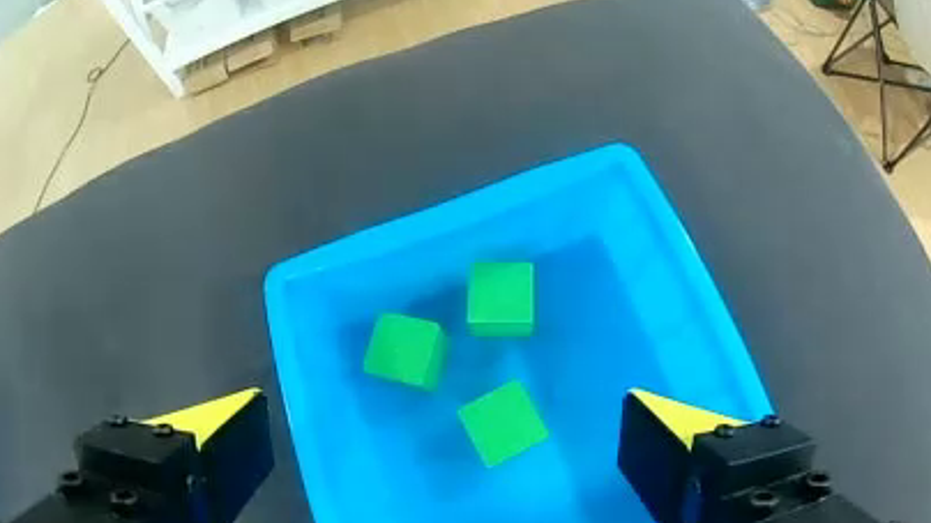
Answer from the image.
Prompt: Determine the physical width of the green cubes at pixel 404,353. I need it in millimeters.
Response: 34 millimeters

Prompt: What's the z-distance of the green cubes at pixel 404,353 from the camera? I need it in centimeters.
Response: 21.4 centimeters

